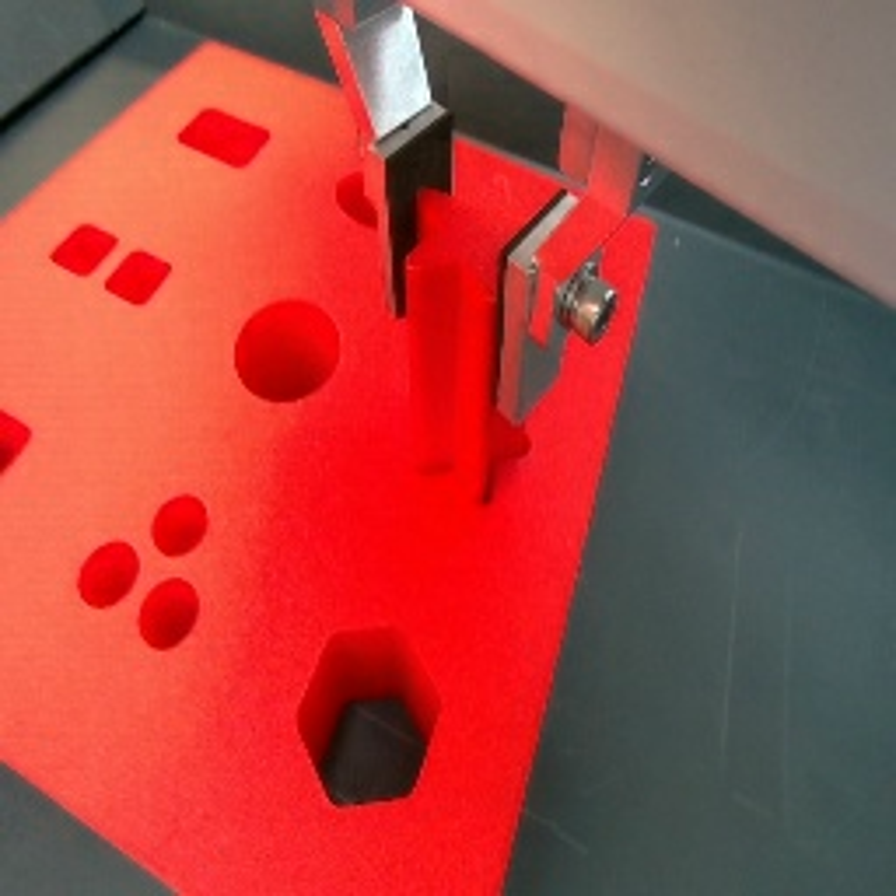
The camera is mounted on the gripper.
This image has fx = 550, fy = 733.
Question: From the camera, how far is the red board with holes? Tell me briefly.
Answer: 15.4 centimeters from the camera.

